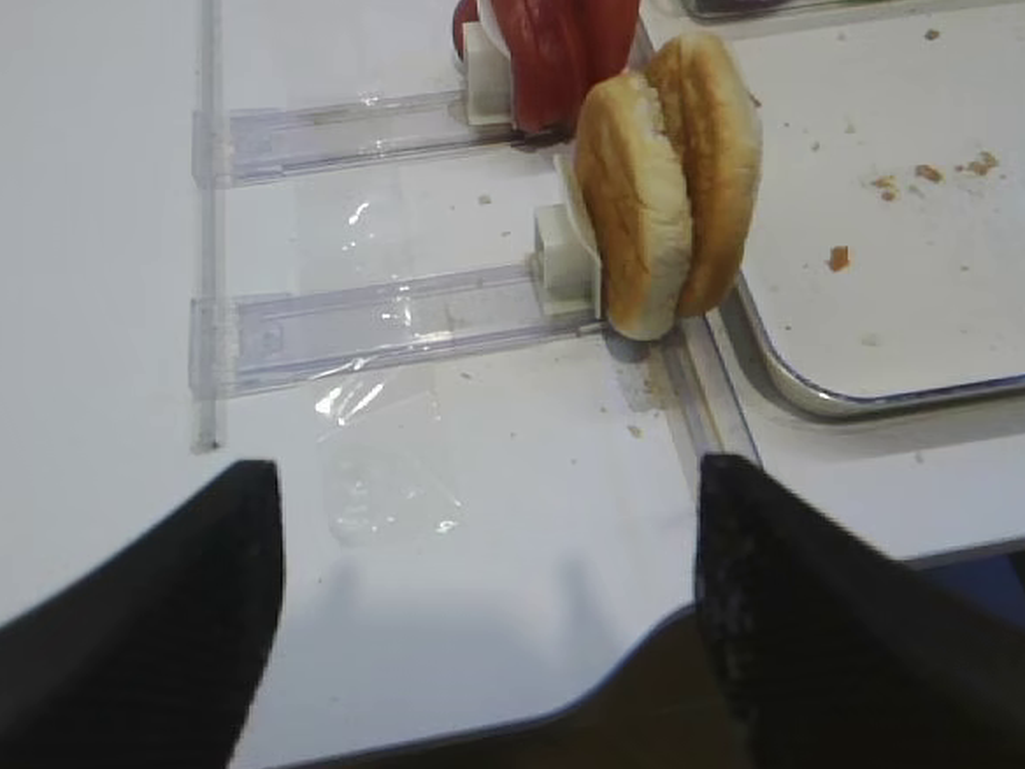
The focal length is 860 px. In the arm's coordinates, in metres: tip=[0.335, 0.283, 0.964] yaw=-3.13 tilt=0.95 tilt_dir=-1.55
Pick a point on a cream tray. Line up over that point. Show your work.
Cream tray: pixel (834, 397)
Where the gripper would land: (495, 709)
Error right in the picture: about 0.115 m
Error up in the picture: about 0.092 m
Picture right, in the arm's axes = (cos(yaw), sin(yaw)) = (cos(-3.13), sin(-3.13)) = (-1.000, -0.012)
Picture up, in the arm's axes = (-sin(yaw), cos(yaw)) = (0.012, -1.000)
Move = error right * picture right + error up * picture up = 0.115 * (-1.000, -0.012) + 0.092 * (0.012, -1.000) = (-0.114, -0.093) m
Target = tip + move = (0.335, 0.283) + (-0.114, -0.093) = (0.221, 0.190) m
Length of the move = sqrt((-0.114)^2 + (-0.093)^2) = 0.147 m
Already lined up (within 0.02 m)? 0.147 >= 0.02, so no
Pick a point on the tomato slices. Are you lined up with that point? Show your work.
Tomato slices: pixel (553, 16)
Where the gripper would land: (495, 709)
Error right in the picture: about 0.027 m
Error up in the picture: about 0.241 m
Picture right, in the arm's axes = (cos(yaw), sin(yaw)) = (cos(-3.13), sin(-3.13)) = (-1.000, -0.012)
Picture up, in the arm's axes = (-sin(yaw), cos(yaw)) = (0.012, -1.000)
Move = error right * picture right + error up * picture up = 0.027 * (-1.000, -0.012) + 0.241 * (0.012, -1.000) = (-0.024, -0.241) m
Target = tip + move = (0.335, 0.283) + (-0.024, -0.241) = (0.311, 0.042) m
Length of the move = sqrt((-0.024)^2 + (-0.241)^2) = 0.242 m
Lined up (within 0.02 m)? 0.242 >= 0.02, so no
